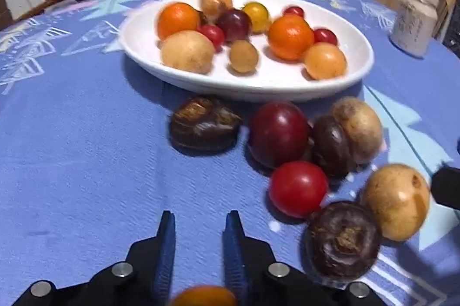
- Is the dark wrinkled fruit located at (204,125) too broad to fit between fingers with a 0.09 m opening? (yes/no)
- no
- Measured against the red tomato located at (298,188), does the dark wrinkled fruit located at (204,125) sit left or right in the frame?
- left
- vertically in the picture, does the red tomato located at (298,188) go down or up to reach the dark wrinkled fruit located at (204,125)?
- up
